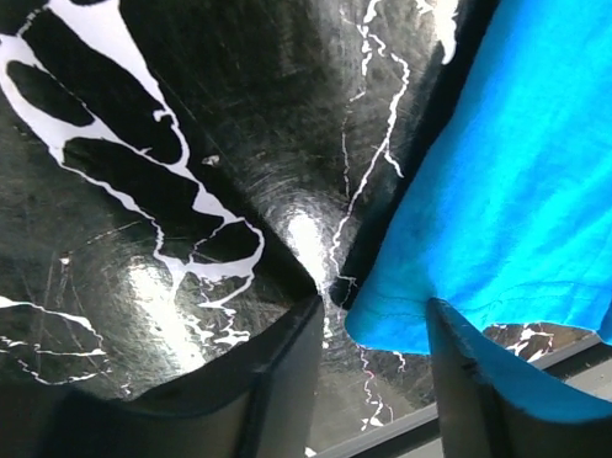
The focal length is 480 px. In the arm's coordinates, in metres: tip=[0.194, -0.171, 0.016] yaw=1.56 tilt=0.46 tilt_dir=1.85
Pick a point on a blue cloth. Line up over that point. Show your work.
Blue cloth: pixel (591, 186)
Where the gripper would land: (372, 308)
Offset right in the picture ≈ 0.075 m
Offset up in the picture ≈ 0.028 m
Picture right, in the arm's axes = (cos(yaw), sin(yaw)) = (cos(1.56), sin(1.56)) = (0.011, 1.000)
Picture up, in the arm's axes = (-sin(yaw), cos(yaw)) = (-1.000, 0.011)
Move = offset right × picture right + offset up × picture up = 0.075 × (0.011, 1.000) + 0.028 × (-1.000, 0.011) = (-0.027, 0.075) m
Goal = tip + move = (0.194, -0.171) + (-0.027, 0.075) = (0.167, -0.096) m
Distance to move = √((-0.027)² + 0.075²) = 0.080 m
Lined up before moving (within 0.02 m)? 0.080 ≥ 0.02, so no
